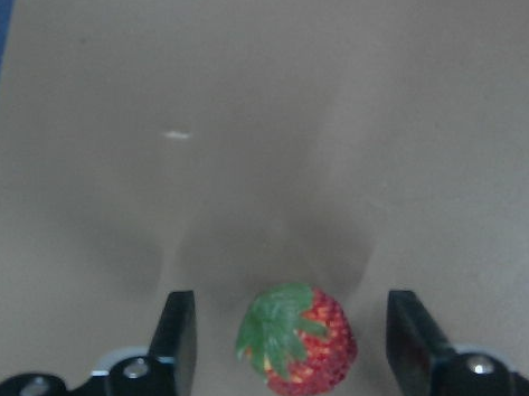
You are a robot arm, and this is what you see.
What's the strawberry at pixel (295, 339)'s width? No need to be exact. Answer: Approx. 3 centimeters
Distance of the strawberry at pixel (295, 339) from the lens? No need to be exact. Answer: Approx. 14 centimeters
